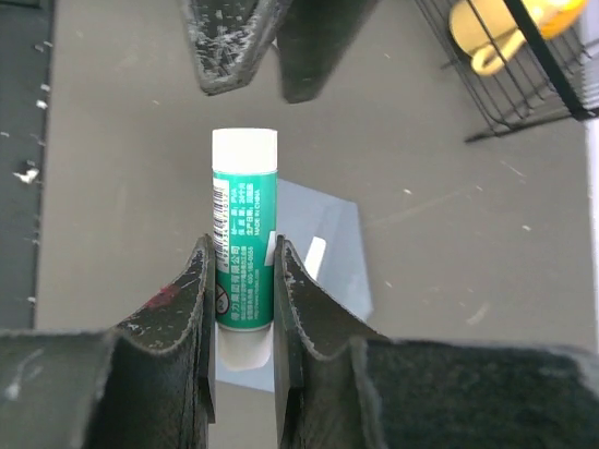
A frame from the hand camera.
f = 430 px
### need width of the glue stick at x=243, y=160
1.7 cm.

